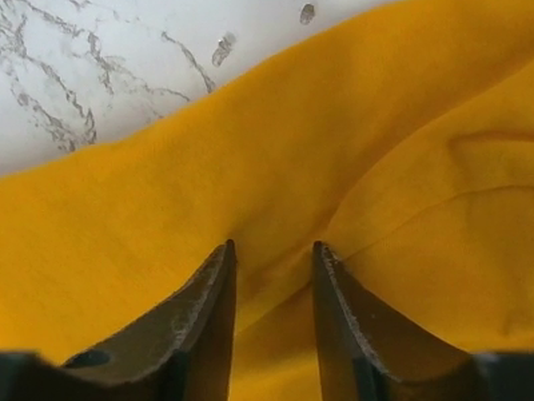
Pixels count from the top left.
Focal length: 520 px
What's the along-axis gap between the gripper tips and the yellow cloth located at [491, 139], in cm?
1.8 centimeters
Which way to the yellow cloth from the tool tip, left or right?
Right
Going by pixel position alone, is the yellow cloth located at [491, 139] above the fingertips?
Yes
